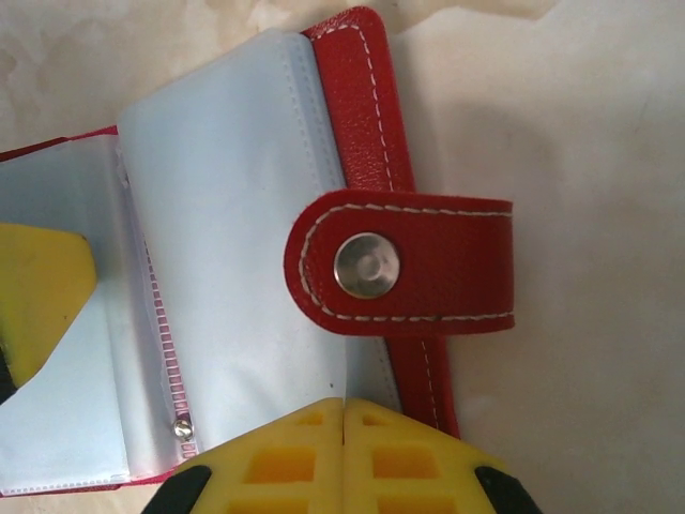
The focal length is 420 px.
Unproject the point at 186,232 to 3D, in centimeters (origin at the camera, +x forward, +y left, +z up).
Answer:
(10.0, 3.7, 0.7)

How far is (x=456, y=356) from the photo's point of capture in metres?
0.087

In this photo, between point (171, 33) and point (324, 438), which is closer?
point (324, 438)

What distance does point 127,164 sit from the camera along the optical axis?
0.355 ft

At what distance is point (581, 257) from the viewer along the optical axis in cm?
7.5

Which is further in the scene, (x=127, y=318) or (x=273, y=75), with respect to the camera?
(x=127, y=318)

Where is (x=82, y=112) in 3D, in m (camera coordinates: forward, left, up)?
(0.131, 0.081, 0.047)

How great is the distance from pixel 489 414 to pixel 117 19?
14.2 centimetres

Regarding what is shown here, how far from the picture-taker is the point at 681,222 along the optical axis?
0.224ft

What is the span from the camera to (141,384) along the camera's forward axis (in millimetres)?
113

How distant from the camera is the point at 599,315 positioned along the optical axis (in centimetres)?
7.5

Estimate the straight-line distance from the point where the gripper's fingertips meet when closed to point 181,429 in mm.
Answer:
52

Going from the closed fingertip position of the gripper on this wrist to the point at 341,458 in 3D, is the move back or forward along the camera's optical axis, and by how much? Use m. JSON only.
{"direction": "back", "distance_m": 0.028}

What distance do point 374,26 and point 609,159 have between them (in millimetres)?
50

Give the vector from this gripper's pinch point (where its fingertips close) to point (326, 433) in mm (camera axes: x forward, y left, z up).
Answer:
(-20, 3, 5)

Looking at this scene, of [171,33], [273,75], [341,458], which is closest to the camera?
[341,458]

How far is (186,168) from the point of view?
97 mm

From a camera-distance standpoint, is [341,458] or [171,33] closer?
[341,458]

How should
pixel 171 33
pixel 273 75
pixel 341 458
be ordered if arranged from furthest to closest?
pixel 171 33 > pixel 273 75 > pixel 341 458

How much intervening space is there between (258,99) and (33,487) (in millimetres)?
130

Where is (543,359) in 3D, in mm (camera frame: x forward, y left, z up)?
(80, -38, -19)

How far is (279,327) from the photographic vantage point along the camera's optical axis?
0.093 m

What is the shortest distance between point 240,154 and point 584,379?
0.082 m

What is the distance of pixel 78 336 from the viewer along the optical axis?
4.58 inches

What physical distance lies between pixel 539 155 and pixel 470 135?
1.3 centimetres

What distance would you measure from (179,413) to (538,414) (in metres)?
0.091

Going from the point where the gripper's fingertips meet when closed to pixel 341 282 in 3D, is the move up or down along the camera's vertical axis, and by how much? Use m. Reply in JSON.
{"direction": "up", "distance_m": 0.032}
